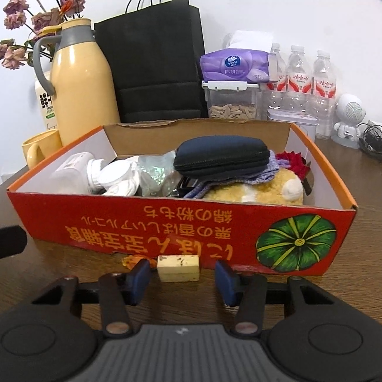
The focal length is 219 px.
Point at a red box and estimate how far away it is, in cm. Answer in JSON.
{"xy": [152, 226], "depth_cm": 15.8}
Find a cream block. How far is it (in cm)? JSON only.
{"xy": [178, 267], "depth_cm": 15.7}
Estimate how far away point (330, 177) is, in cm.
15.5
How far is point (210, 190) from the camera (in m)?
0.17
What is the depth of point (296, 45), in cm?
35.8
